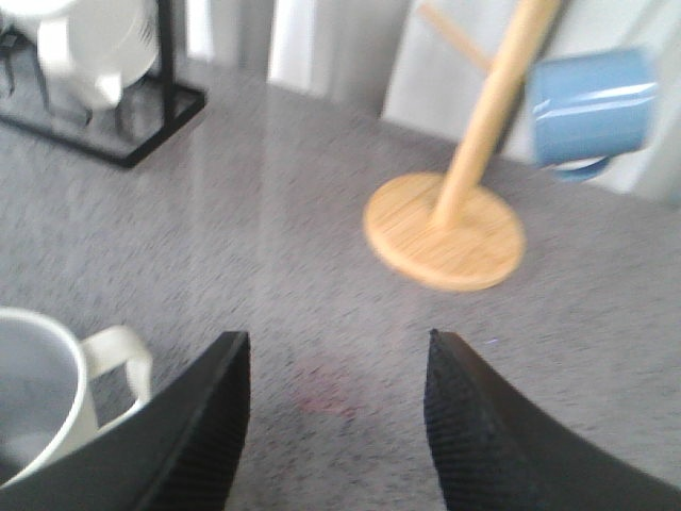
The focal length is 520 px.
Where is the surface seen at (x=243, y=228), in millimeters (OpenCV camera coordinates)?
(-73, -11, 408)

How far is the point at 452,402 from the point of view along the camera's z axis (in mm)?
84

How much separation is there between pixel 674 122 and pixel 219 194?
1.342ft

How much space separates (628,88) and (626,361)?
0.601 ft

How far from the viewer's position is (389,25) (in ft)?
1.784

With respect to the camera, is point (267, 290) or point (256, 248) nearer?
point (267, 290)

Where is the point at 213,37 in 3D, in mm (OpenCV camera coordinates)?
(-137, -227, 584)

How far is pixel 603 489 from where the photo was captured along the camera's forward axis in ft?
0.201

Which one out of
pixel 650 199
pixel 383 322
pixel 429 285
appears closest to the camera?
pixel 383 322

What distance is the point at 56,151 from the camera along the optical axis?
0.439 metres

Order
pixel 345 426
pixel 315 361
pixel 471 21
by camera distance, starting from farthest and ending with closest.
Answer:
1. pixel 471 21
2. pixel 315 361
3. pixel 345 426

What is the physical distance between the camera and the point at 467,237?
421 mm

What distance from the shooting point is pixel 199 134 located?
0.489m

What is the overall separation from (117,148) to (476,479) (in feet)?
1.461

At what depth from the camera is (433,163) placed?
0.514 meters

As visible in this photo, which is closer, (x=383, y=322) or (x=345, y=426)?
(x=345, y=426)

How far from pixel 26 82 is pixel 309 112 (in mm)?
263

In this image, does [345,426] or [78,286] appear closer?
[345,426]

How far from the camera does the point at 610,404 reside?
34.0cm

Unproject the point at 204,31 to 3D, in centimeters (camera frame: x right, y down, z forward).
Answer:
(-14.6, -23.3, 58.2)

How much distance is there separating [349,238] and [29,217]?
0.235 meters

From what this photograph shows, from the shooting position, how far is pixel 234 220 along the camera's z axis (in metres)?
0.413

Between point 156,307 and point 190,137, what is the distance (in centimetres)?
19.8
